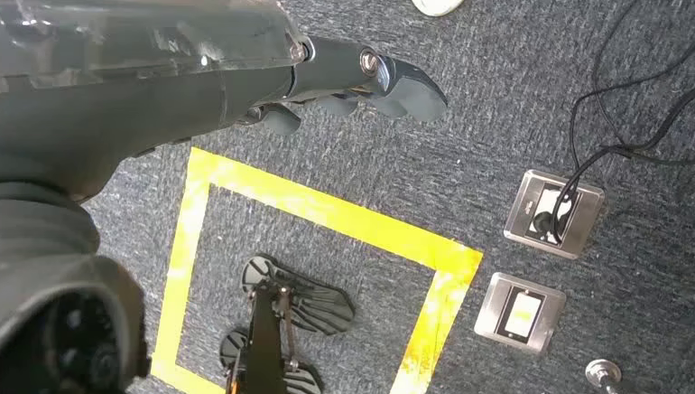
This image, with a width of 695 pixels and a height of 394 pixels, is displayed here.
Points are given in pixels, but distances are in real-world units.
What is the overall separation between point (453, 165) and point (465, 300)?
223 mm

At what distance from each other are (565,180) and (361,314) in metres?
0.400

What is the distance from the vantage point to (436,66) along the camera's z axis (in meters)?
0.601

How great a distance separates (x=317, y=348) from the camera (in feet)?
2.423

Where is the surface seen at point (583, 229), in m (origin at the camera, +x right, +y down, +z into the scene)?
(0.347, 0.049, 0.575)

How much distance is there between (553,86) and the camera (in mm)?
561

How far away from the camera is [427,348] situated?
675 millimetres

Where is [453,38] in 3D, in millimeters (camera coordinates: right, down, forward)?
(159, -239, 587)

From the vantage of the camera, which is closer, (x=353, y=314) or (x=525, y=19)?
(x=525, y=19)

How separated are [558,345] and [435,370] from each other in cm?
20.1

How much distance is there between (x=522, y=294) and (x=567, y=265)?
0.262 ft

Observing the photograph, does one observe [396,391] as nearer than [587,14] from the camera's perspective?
No

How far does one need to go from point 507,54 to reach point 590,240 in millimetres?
300

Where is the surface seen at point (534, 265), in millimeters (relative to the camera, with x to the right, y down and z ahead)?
(289, 106, 604)

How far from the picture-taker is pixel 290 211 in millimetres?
710

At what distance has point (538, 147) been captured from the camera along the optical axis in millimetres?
579

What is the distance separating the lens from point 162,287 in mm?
837

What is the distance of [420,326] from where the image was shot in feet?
2.210

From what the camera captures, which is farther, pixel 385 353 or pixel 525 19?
pixel 385 353

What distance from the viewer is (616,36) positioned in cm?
53.1

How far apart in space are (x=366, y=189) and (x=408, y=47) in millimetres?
236
